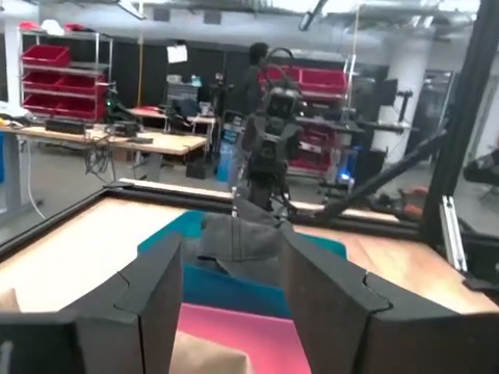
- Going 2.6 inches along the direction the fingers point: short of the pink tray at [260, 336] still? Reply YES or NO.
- YES
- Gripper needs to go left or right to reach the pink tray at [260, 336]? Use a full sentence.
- The lateral correction needed for the pink tray at [260, 336] is to the right.
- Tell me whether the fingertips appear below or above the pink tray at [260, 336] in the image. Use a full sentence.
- The fingertips appear above the pink tray at [260, 336] in the image.
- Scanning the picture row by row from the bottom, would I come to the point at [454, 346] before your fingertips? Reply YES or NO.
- YES.
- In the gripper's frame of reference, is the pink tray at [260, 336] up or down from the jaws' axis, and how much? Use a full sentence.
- The TCP, moving up or down in the tool frame to center on the pink tray at [260, 336], needs to go 7.2 inches down.
